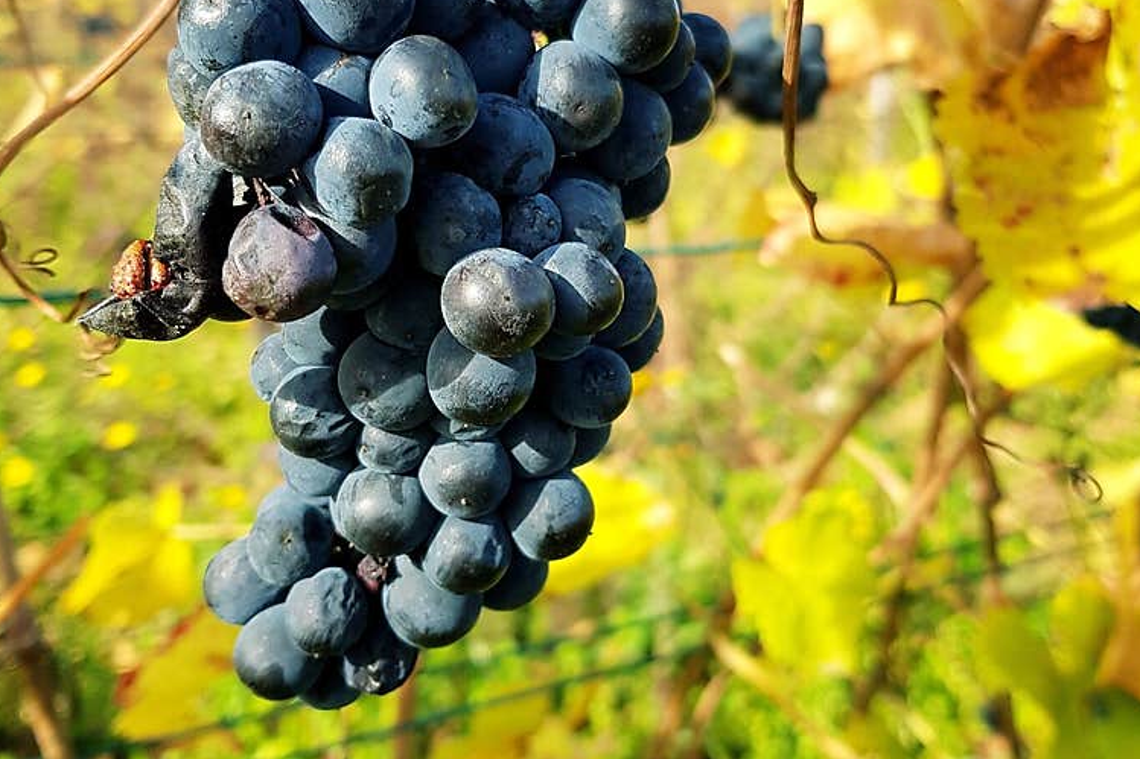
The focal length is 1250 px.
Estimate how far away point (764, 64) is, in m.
0.429
